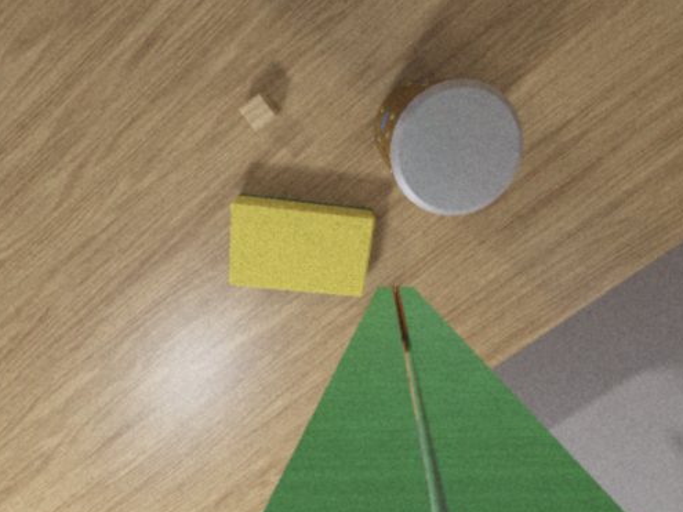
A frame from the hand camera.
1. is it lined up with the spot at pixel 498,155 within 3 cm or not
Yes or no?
No
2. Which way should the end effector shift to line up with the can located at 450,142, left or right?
The can located at 450,142? right.
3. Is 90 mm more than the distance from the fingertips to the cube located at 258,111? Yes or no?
No
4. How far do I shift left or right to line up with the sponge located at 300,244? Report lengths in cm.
6.4 cm to the left, approximately.
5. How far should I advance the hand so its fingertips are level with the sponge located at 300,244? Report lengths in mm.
Approximately 160 mm.
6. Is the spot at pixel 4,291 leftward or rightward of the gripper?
For the spot at pixel 4,291, it's left.
